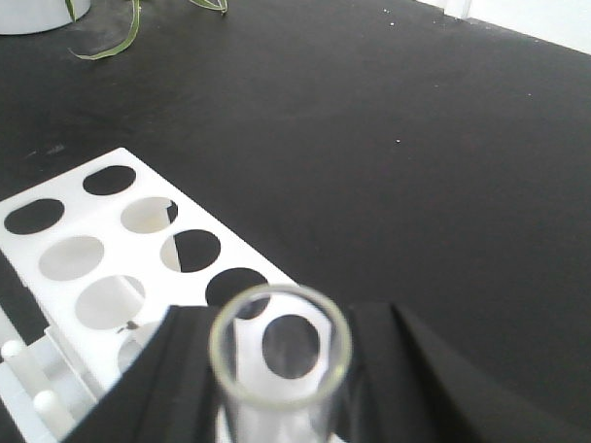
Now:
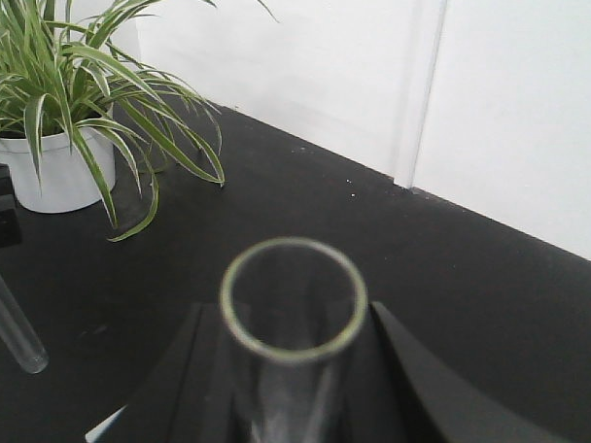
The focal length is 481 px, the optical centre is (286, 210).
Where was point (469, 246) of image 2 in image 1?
[545, 75]
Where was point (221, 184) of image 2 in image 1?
[222, 11]
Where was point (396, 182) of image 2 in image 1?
[447, 12]
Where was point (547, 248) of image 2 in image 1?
out of view
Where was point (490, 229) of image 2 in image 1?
[572, 60]
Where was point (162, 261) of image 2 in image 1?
[143, 84]
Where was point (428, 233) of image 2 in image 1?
[490, 62]
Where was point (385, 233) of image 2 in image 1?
[434, 61]
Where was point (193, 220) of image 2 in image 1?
[186, 45]
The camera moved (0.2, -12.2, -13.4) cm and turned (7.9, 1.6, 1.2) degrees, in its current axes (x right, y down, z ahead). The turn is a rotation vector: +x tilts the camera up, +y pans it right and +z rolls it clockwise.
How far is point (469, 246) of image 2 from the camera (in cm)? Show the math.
In image 1: (545, 75)
Lens distortion: small
Corrected for the turn = (545, 75) rotated by (-7.9, -1.6, -1.2) degrees = (519, 141)
Shift in y = 141 - 246 = -105 px
Pixels from centre = 141 - 210 = -69 px
Depth = (focal length · move down - pixels from centre · move ahead) / shift = (481 · (-12.2) - (-69) · (-13.4)) / (-105) = (-5868.2 - 924.6) / (-105) = -6792.8 / (-105) = 64.7 cm
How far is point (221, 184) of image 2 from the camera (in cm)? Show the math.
In image 1: (222, 11)
Lens distortion: small
Corrected for the turn = (222, 11) rotated by (-7.9, -1.6, -1.2) degrees = (208, 86)
Shift in y = 86 - 184 = -98 px
Pixels from centre = 86 - 210 = -124 px
Depth = (focal length · move down - pixels from centre · move ahead) / shift = (481 · (-12.2) - (-124) · (-13.4)) / (-98) = (-5868.2 - 1661.6) / (-98) = -7529.8 / (-98) = 76.8 cm
